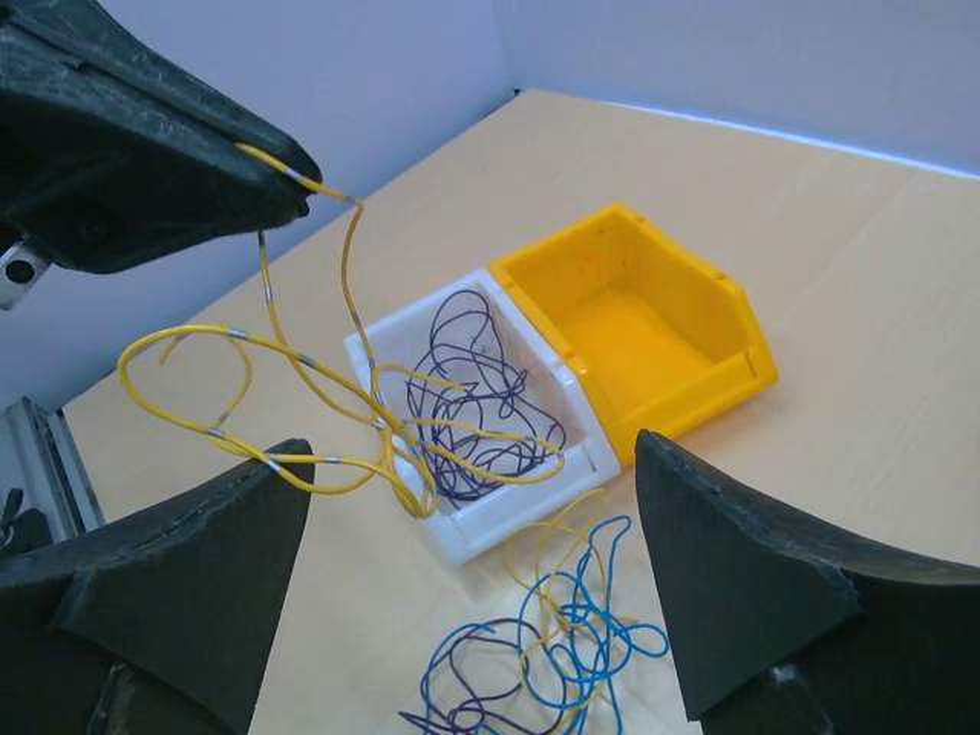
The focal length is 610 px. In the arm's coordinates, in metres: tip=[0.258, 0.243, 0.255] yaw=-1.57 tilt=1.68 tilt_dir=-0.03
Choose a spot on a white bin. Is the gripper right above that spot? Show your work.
White bin: pixel (522, 507)
Going straight down, the gripper lands at: (604, 731)
Gap right in the picture ≈ -0.028 m
Gap up in the picture ≈ 0.113 m
Picture right, in the arm's axes = (cos(yaw), sin(yaw)) = (cos(-1.57), sin(-1.57)) = (0.001, -1.000)
Picture up, in the arm's axes = (-sin(yaw), cos(yaw)) = (1.000, 0.001)
Move = gap right × picture right + gap up × picture up = -0.028 × (0.001, -1.000) + 0.113 × (1.000, 0.001) = (0.113, 0.028) m
New position = tip + move = (0.258, 0.243) + (0.113, 0.028) = (0.371, 0.271) m
Length of the move = √(0.113² + 0.028²) = 0.116 m
Lined up (within 0.02 m)? 0.116 ≥ 0.02, so no
